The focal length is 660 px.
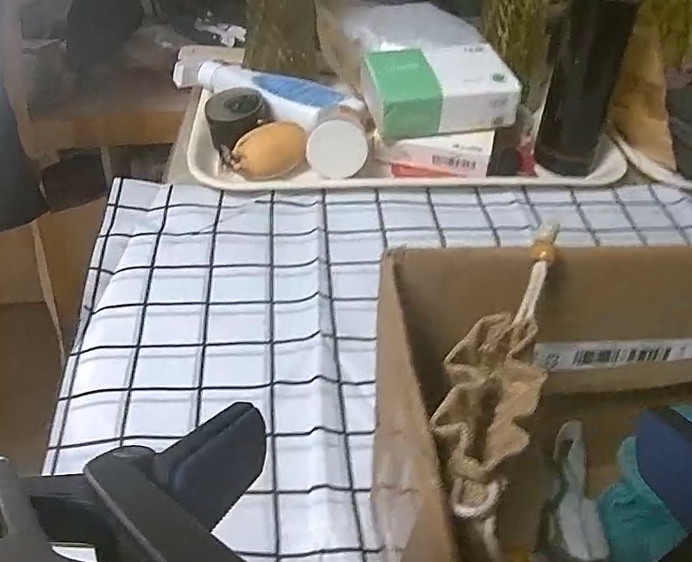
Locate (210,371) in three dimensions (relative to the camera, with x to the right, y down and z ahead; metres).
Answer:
(-0.089, 0.059, 0.422)

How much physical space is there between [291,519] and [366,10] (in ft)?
1.88

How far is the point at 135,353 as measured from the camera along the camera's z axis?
43.3cm

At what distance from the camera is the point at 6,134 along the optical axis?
618 mm

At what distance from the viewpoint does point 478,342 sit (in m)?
0.21

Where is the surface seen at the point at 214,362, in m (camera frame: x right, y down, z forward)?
(-0.087, 0.054, 0.427)

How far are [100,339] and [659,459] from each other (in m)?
0.40

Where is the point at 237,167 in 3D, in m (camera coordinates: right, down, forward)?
(-0.098, -0.100, 0.575)

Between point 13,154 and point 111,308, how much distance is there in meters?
0.29

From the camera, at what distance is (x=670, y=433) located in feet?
0.37

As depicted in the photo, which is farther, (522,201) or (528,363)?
(522,201)

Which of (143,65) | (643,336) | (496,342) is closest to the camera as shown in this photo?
(496,342)

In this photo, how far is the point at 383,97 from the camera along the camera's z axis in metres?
0.56

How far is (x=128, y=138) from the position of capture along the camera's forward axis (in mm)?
899

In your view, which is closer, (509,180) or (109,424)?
(109,424)

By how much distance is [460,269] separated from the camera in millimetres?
259

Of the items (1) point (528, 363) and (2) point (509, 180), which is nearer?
(1) point (528, 363)

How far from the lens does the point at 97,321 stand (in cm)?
45.5

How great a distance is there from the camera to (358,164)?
0.57 meters

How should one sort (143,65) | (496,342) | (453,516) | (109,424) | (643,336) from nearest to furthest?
1. (453,516)
2. (496,342)
3. (643,336)
4. (109,424)
5. (143,65)

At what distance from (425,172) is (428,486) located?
46.2cm

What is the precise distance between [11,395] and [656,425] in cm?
106.8

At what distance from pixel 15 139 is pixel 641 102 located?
676 mm
